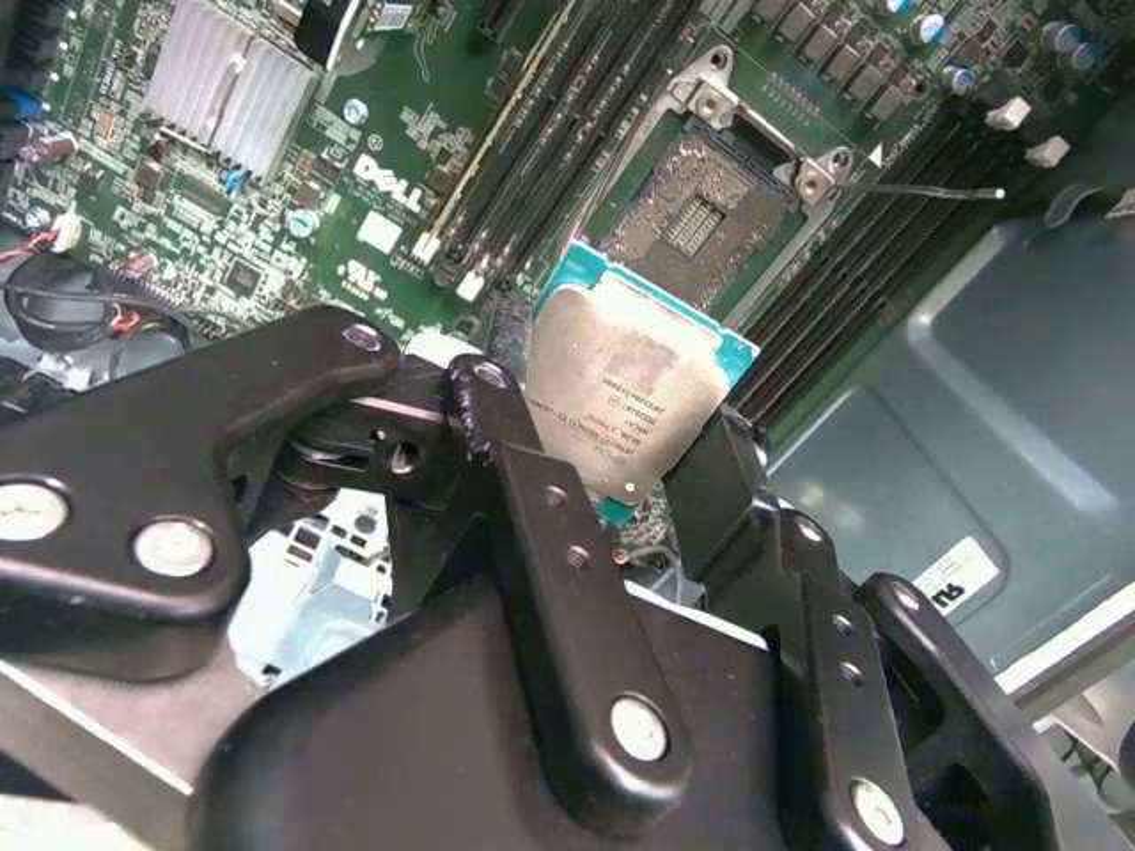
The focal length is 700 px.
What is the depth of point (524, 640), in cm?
6.9
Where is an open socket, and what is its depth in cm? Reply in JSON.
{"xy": [710, 199], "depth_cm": 25.3}
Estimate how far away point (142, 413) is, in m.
0.07
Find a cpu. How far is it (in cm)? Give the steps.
Location: (630, 376)
Edge pixels: (531, 336), (692, 439)
Apparent size = sqrt((692 - 531)**2 + (439 - 336)**2) = 191 px
Real size ~ 4.1 cm
Distance = focal length * real size / apparent size = 700 * 4.1 / 191 = 15.0 cm
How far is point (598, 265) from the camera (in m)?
0.13
